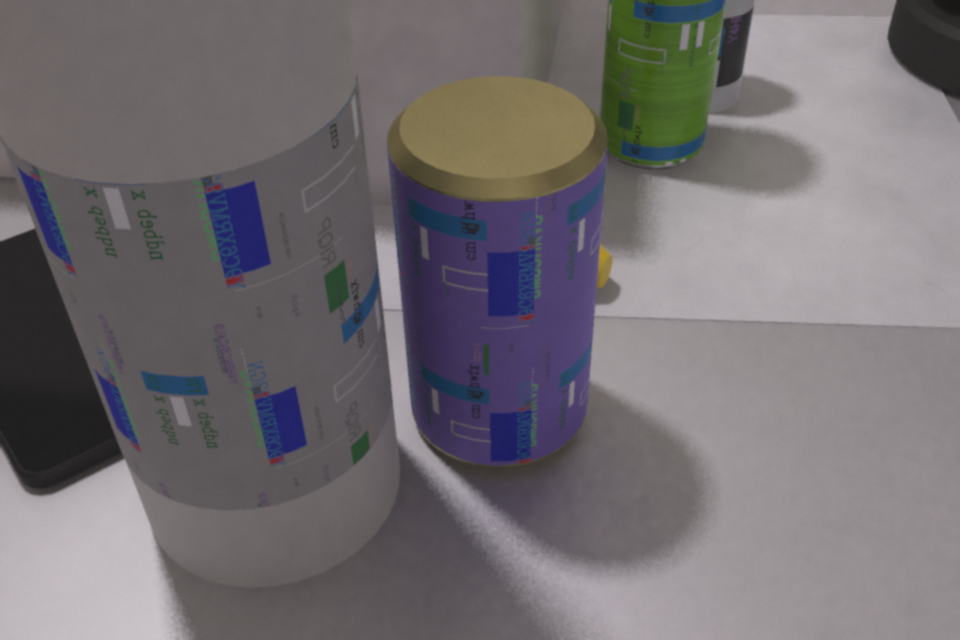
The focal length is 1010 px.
nearer item, point (822, 337) vs the can near (498, 263) ... The can near (498, 263)
point (122, 317) or point (946, 608) farther away ... Point (946, 608)
camera range to point (744, 18) ... 50.6 centimeters
